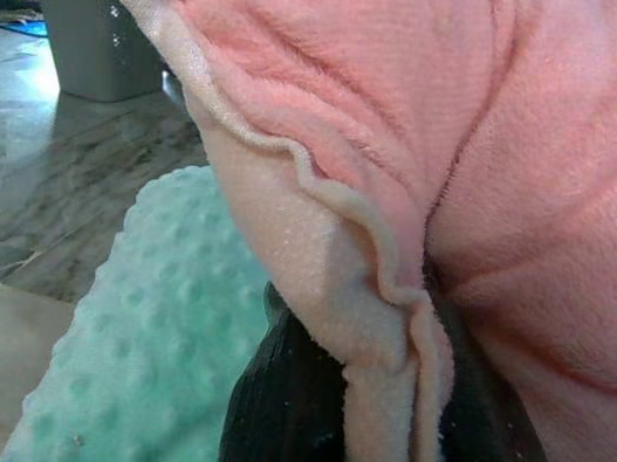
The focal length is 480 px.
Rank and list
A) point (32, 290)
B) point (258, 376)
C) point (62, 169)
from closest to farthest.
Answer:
point (258, 376)
point (32, 290)
point (62, 169)

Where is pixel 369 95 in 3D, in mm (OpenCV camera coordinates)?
(8, -19, 67)

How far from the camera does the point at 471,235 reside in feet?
0.267

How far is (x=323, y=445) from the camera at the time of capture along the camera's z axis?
0.182 feet

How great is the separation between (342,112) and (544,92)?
36 millimetres

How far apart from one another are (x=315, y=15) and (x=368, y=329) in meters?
0.043

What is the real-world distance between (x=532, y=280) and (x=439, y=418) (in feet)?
0.106

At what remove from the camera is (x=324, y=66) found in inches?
2.63

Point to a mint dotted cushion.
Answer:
[134,359]

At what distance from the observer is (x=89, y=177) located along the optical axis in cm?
111.7

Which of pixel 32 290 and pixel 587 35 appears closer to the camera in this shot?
pixel 587 35

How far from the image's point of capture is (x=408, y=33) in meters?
0.068

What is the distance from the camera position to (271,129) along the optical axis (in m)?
0.065

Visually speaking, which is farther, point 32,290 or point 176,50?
point 32,290

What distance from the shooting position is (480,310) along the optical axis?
0.270 ft

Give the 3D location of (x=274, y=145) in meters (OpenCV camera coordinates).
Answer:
(-0.004, -0.011, 0.063)

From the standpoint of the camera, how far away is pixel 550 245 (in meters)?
0.075

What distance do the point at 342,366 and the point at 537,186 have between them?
1.71 inches
